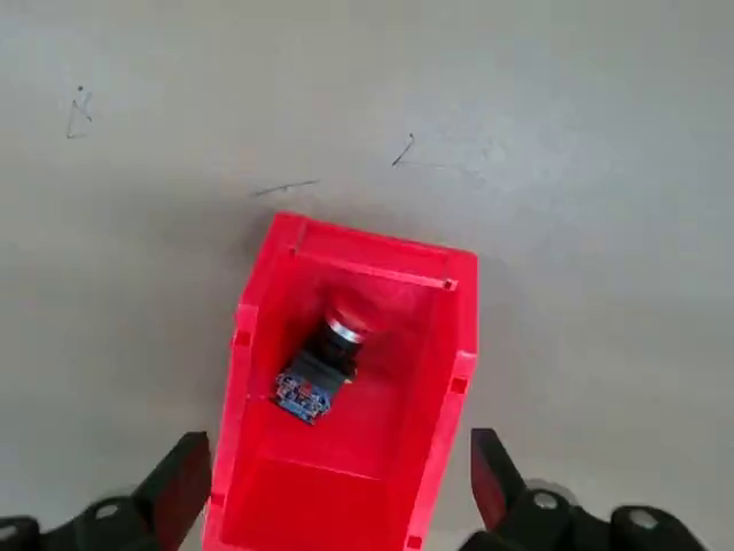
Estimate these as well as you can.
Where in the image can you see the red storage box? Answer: (345, 392)
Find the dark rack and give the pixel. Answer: No dark rack in view
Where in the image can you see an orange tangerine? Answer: Not visible
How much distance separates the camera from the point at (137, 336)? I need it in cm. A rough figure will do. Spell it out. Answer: Twenty-nine centimetres
